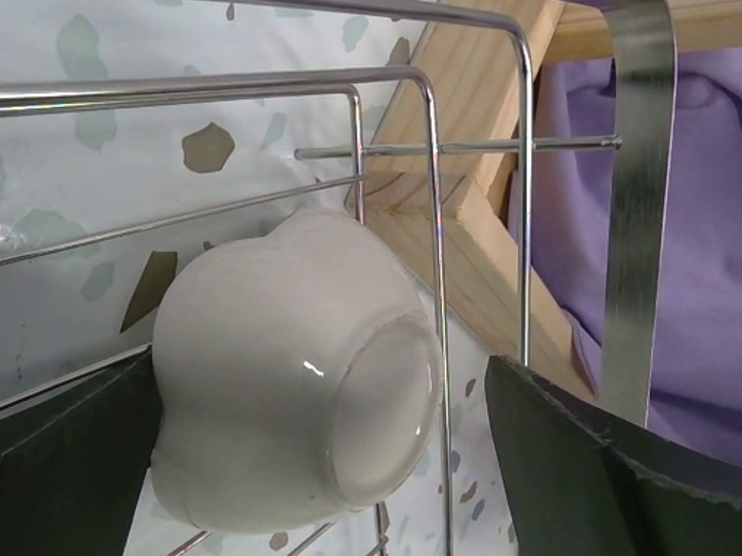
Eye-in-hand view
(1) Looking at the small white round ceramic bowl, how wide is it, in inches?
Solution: 3.1
